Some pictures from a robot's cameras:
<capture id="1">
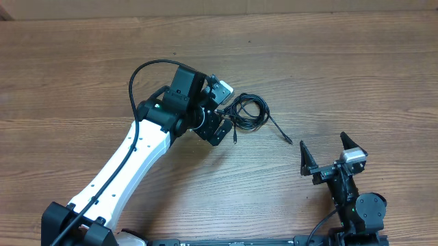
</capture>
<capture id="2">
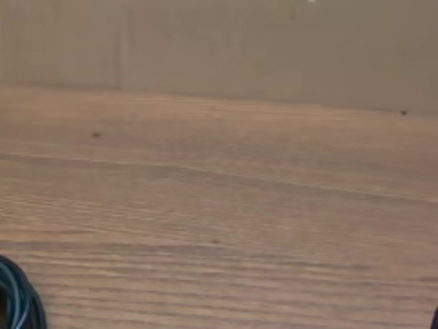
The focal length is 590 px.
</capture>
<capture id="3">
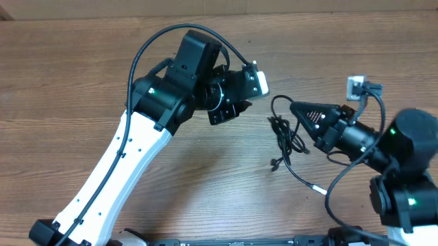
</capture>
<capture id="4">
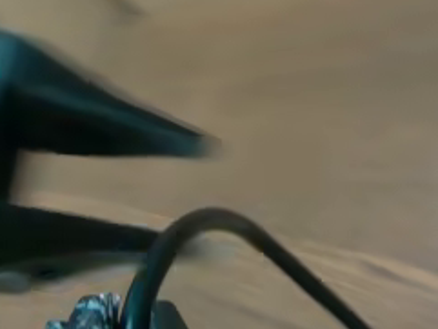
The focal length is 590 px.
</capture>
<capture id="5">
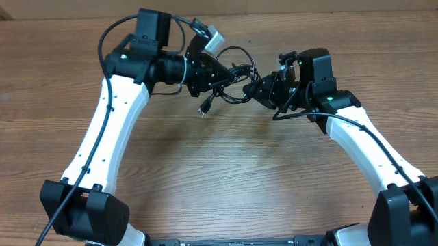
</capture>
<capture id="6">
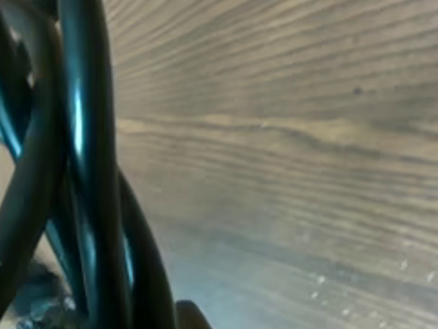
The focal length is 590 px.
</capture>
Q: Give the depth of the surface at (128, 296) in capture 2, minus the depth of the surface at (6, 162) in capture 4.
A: 15.5cm
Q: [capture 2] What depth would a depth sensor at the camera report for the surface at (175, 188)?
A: 47.8cm
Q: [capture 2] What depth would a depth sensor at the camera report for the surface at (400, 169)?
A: 52.4cm
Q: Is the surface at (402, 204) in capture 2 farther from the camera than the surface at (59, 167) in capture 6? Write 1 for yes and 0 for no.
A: 1
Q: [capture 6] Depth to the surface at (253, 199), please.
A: 35.8cm
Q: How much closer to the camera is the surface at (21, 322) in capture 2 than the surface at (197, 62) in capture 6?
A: 6.7cm
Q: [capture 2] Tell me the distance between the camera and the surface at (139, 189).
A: 47.5cm
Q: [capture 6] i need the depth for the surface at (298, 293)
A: 34.0cm
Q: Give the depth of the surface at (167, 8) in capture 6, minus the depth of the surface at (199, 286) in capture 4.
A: -23.8cm
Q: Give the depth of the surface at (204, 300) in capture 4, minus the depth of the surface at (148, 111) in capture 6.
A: 18.1cm
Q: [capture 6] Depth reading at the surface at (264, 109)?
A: 33.9cm
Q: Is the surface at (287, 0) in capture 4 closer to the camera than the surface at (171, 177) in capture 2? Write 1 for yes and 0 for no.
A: 0
